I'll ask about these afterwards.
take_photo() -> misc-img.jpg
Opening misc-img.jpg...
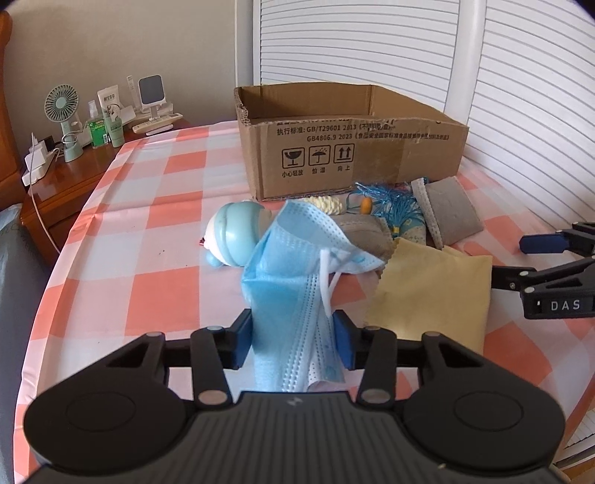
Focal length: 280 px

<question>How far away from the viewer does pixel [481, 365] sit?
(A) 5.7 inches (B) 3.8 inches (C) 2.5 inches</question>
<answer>C</answer>
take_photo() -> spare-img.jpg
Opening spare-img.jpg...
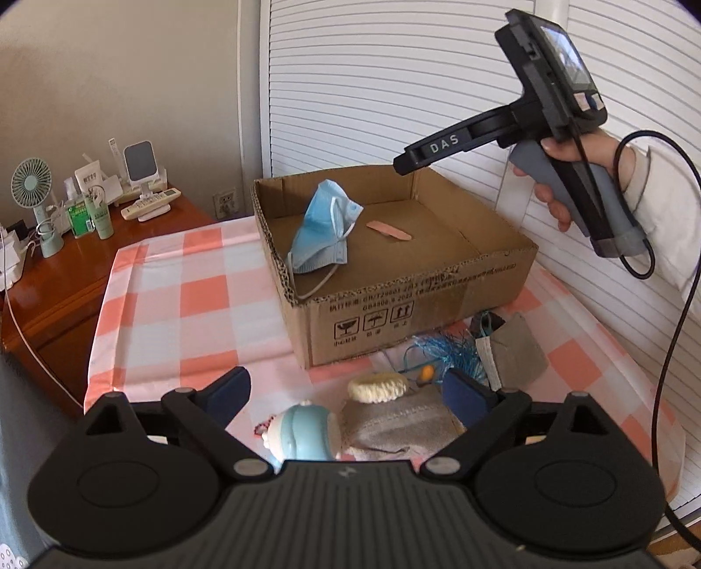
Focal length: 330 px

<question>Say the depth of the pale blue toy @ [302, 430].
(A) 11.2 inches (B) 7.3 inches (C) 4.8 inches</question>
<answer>B</answer>
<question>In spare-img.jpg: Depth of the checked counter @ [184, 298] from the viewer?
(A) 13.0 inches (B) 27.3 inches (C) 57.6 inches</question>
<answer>A</answer>
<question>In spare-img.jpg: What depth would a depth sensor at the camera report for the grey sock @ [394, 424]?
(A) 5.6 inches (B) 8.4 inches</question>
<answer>B</answer>
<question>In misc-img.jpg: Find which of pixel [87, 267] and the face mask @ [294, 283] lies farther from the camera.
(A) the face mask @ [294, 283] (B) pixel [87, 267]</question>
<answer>B</answer>
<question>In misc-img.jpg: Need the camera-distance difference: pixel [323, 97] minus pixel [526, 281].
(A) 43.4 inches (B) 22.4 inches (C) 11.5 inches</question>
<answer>C</answer>
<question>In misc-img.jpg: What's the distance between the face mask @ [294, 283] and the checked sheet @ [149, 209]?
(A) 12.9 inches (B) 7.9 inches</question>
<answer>B</answer>
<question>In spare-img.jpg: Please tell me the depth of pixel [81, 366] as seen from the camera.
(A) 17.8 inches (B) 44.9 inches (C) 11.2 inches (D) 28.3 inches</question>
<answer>A</answer>
